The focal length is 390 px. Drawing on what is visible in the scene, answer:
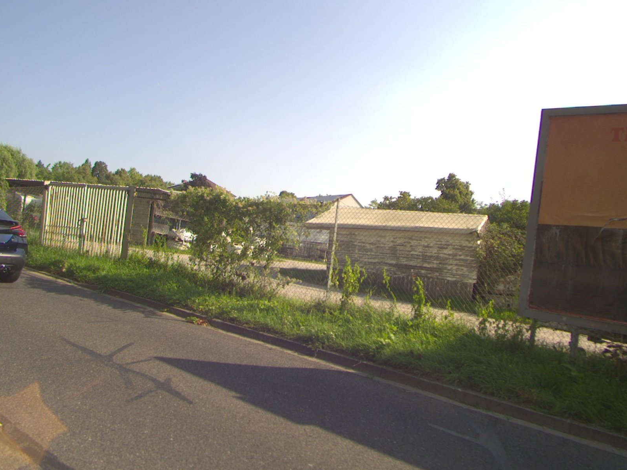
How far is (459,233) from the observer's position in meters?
12.0

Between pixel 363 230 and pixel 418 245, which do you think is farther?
pixel 363 230

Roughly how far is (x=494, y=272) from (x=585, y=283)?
7.23 m

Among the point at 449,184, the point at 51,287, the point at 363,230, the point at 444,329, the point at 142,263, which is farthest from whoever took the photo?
the point at 449,184

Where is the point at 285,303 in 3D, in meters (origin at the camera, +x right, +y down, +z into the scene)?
(-0.50, 1.19, 6.94)

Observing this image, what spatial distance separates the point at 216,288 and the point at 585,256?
625 cm

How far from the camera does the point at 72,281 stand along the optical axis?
860 centimetres

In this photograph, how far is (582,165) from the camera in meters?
5.11

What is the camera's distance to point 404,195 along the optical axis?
57.9 metres

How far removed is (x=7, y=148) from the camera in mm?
60481

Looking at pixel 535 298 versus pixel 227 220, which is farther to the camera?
pixel 227 220

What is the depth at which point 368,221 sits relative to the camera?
45.1 ft

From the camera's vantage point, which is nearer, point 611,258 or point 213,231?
point 611,258

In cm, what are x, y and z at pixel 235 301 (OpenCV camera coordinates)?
(-141, 116, 693)

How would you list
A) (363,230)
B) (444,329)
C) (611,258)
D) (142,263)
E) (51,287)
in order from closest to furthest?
(611,258) → (444,329) → (51,287) → (142,263) → (363,230)

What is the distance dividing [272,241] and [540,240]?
14.7ft

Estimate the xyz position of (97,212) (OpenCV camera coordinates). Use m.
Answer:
(-5.94, -0.61, 10.63)

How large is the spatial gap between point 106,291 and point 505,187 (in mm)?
16837

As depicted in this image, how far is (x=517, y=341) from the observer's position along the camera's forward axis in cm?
525

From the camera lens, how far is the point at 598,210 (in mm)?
4993

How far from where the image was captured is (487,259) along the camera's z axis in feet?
40.1

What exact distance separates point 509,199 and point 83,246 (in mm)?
16333

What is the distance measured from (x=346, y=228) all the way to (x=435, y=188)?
70.2 meters
